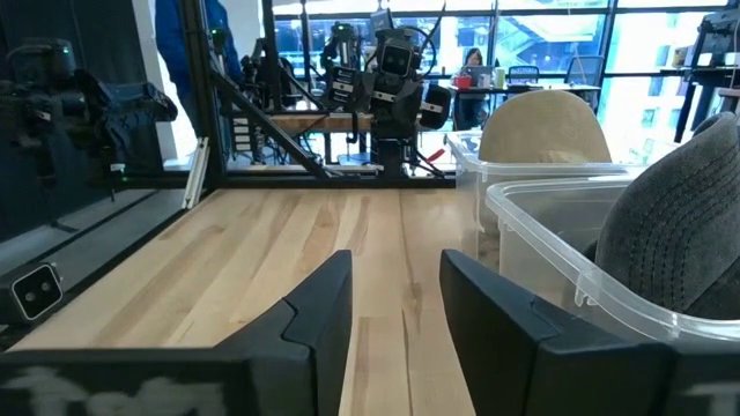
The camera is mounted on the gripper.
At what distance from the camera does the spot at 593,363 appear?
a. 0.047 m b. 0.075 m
a. 0.047 m
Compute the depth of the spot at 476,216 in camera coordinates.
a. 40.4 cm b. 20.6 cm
a. 40.4 cm
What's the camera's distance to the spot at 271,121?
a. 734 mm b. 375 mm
a. 734 mm
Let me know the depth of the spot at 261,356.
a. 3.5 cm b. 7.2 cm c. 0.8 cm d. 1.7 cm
a. 3.5 cm
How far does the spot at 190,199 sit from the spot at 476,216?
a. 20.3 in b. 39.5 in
a. 20.3 in
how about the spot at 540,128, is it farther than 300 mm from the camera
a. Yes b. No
a. Yes
